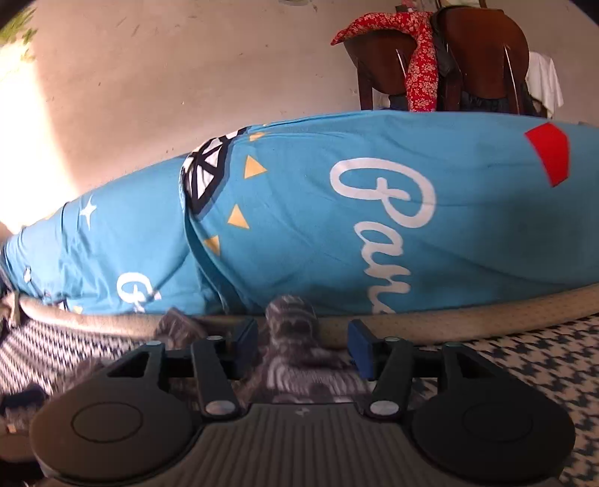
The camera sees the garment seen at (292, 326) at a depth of 0.19 m.
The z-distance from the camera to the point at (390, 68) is 0.89 m.
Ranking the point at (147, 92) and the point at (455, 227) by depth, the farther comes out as the point at (147, 92).
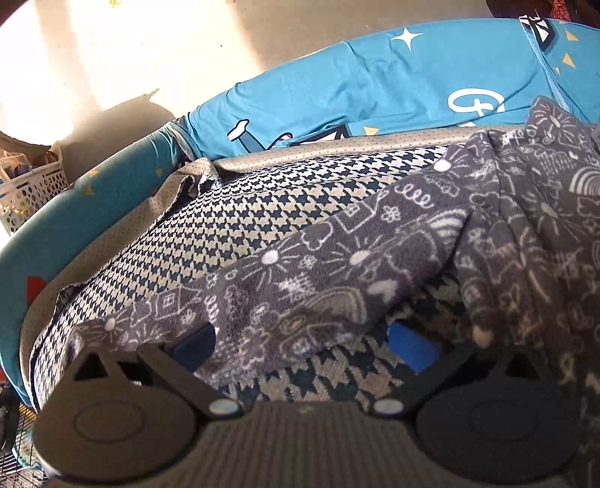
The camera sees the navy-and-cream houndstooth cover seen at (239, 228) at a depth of 0.30 m.
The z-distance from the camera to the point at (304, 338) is 0.14 m.
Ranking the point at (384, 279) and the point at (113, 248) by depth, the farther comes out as the point at (113, 248).
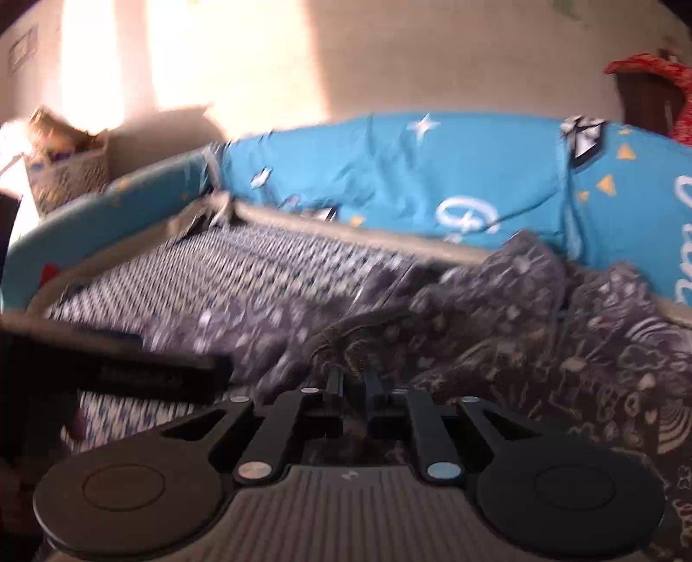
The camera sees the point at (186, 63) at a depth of 0.63 m.
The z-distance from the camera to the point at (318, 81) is 0.74 m.
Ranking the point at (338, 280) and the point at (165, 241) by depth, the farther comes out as the point at (165, 241).
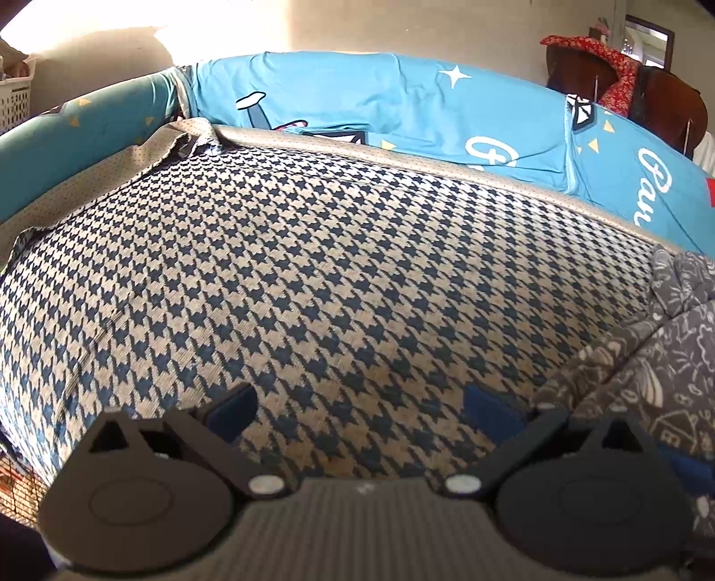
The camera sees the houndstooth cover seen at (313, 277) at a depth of 0.26 m.
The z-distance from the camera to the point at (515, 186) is 0.41 m.
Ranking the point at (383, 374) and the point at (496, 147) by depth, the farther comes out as the point at (496, 147).
